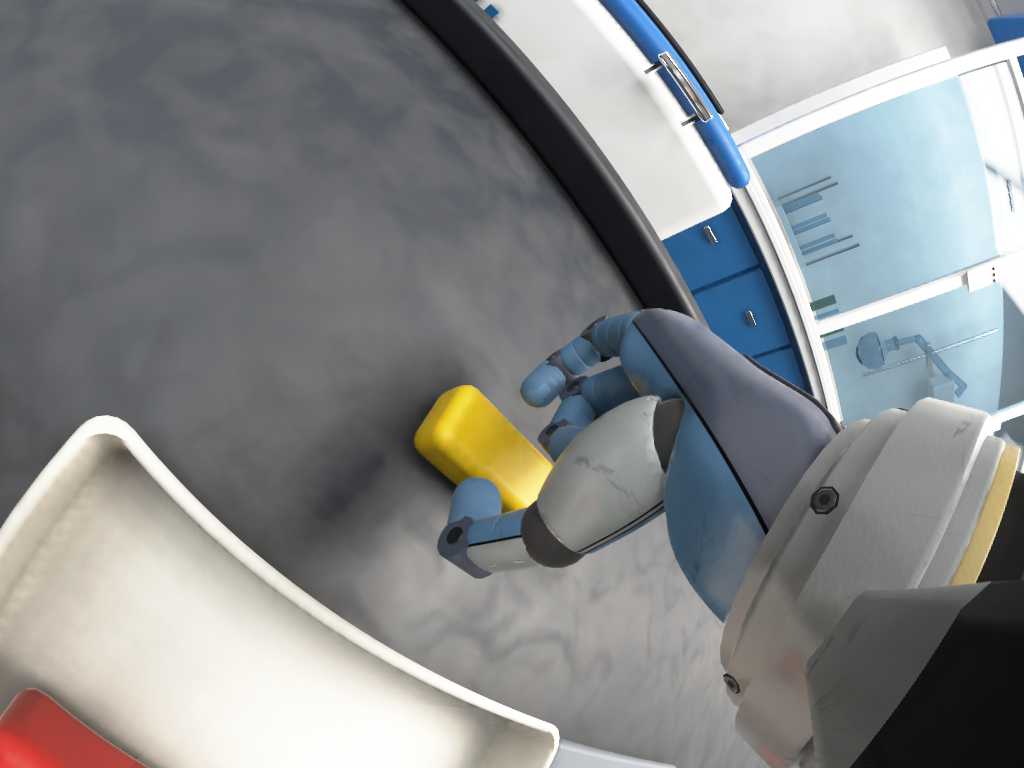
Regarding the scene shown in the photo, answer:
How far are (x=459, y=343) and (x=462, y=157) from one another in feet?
0.40

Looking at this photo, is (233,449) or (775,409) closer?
(775,409)

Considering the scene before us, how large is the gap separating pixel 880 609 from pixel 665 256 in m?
0.32

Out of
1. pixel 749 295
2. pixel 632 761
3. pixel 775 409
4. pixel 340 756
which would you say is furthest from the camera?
pixel 749 295

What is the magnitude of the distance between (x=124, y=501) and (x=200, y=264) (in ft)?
0.26

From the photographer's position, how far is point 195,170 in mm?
108

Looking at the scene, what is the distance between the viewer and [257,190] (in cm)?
12.7

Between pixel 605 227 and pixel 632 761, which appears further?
pixel 605 227

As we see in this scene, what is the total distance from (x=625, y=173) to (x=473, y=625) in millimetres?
1377

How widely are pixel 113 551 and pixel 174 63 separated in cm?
19.6

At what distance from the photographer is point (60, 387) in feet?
0.22

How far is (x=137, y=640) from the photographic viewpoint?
6.4 centimetres

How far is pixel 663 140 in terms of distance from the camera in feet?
3.54

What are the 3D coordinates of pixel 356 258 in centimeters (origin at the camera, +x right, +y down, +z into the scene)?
(-6.3, -5.1, 15.4)

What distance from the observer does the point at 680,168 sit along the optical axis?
43.89 inches

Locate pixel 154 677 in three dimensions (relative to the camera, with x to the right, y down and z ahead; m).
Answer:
(-0.099, 0.082, 0.063)

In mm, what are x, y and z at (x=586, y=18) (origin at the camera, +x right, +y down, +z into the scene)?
(225, -1105, 893)

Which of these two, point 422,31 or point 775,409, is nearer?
point 775,409

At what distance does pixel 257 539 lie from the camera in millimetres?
103

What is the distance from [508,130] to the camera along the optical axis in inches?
10.53

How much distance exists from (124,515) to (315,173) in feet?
0.48

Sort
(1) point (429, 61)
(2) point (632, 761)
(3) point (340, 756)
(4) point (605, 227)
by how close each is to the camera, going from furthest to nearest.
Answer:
(4) point (605, 227) → (1) point (429, 61) → (2) point (632, 761) → (3) point (340, 756)

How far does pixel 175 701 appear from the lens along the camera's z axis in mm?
64
